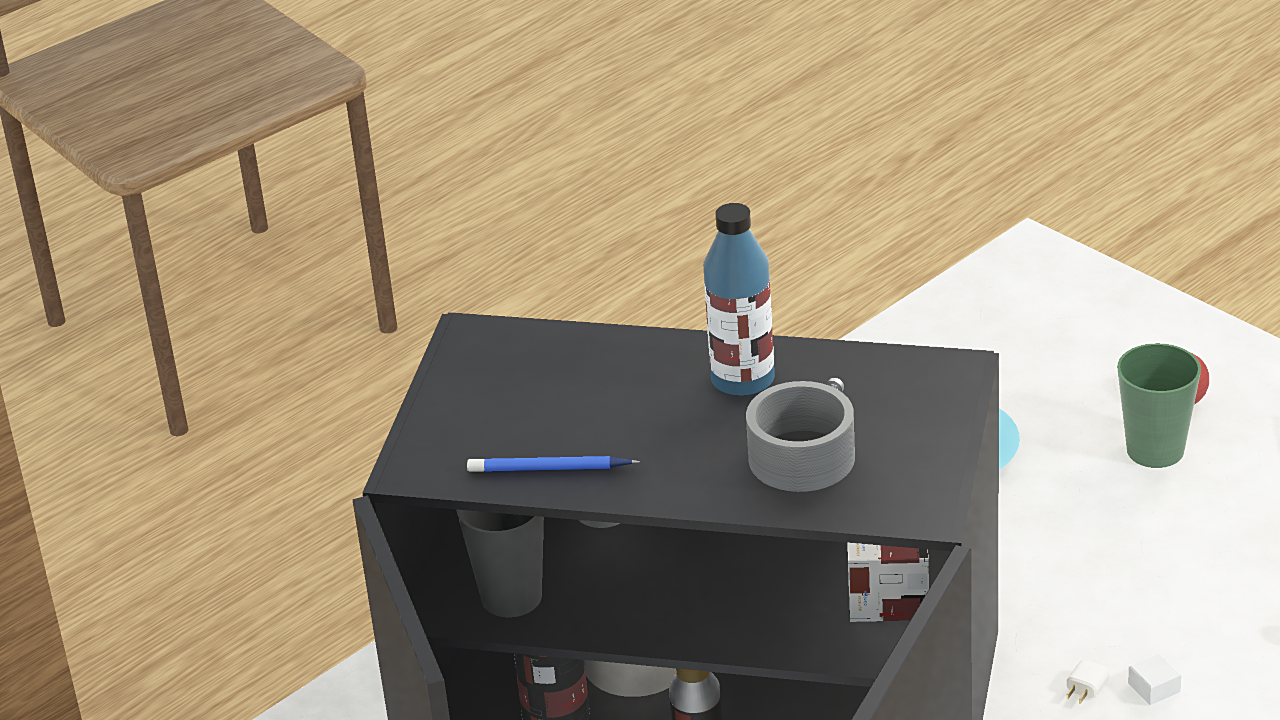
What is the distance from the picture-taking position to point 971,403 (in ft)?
8.629

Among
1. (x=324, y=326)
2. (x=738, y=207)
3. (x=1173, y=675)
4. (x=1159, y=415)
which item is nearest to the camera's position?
(x=738, y=207)

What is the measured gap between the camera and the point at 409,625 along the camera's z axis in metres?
2.446

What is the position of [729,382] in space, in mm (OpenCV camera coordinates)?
(79, 20, 2657)

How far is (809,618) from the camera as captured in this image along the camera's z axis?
8.729ft

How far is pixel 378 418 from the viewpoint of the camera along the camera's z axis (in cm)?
452.6

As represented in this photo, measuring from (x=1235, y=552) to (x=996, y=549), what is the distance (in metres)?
0.294

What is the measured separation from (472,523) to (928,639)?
1.530 ft

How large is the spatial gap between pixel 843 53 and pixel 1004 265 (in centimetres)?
196.1

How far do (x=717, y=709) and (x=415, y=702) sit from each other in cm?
34.9

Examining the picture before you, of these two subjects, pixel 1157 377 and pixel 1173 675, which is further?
pixel 1157 377

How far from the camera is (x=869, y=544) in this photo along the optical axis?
262.5 centimetres

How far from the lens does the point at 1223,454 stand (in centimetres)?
307.3

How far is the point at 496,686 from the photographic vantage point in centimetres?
285.5

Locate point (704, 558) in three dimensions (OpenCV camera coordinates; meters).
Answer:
(0.058, 0.180, 2.736)

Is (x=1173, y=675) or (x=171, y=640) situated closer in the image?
(x=1173, y=675)

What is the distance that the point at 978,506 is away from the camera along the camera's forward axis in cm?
259.9
